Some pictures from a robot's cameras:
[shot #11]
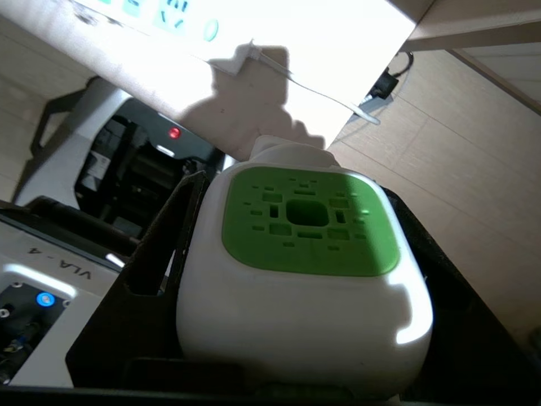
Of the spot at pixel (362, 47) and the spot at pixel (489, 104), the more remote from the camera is the spot at pixel (489, 104).
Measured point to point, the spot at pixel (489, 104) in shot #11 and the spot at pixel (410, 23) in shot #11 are 0.970 m apart.
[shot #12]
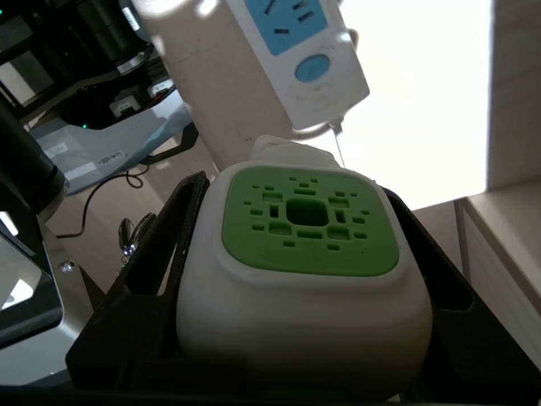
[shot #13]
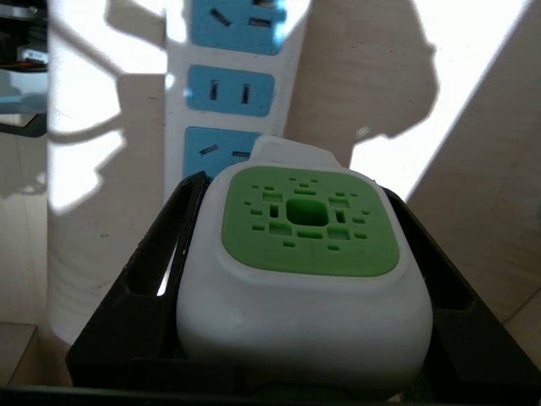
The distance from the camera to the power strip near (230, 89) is 0.149 m.
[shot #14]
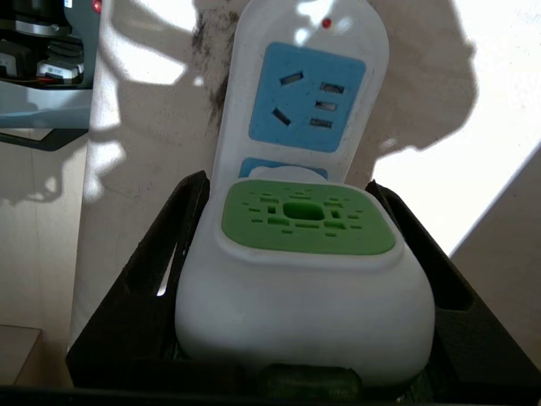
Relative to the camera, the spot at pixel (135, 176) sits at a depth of 0.171 m.
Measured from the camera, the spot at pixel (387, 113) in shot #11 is 1.146 m away.
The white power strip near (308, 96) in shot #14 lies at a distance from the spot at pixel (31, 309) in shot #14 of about 1.460 m.
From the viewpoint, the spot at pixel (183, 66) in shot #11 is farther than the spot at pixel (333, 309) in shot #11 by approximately 0.277 m.
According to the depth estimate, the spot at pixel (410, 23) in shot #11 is 0.346 m from the camera.
